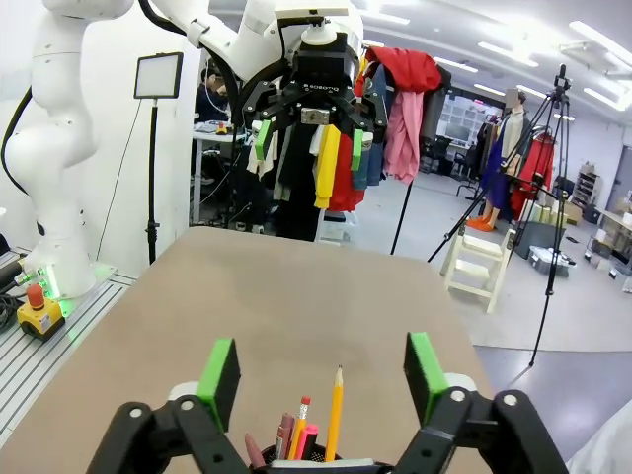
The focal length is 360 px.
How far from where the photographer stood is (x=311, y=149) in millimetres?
1751

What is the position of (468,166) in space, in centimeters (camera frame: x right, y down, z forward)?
(252.0, -132.5, 547.4)

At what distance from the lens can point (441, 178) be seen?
5.65 metres

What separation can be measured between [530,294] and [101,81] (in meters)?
3.50

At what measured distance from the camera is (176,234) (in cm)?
193.5

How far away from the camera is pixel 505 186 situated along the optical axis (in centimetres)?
394.0

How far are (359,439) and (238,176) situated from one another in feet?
9.55

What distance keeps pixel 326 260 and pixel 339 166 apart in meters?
1.09

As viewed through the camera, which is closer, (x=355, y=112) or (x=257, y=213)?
(x=355, y=112)

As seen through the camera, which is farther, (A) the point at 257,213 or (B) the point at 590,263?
(B) the point at 590,263

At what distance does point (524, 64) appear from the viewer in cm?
481.2

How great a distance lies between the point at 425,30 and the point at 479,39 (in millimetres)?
865

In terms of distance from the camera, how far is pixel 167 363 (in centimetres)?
43.7

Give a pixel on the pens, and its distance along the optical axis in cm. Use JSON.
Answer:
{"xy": [313, 428], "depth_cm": 25.8}

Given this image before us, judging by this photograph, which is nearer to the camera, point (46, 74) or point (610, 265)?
point (46, 74)

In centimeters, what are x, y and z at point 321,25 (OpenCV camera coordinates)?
(0.6, -24.0, 33.8)

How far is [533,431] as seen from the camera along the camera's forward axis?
0.08m

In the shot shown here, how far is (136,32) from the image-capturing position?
4.044 ft
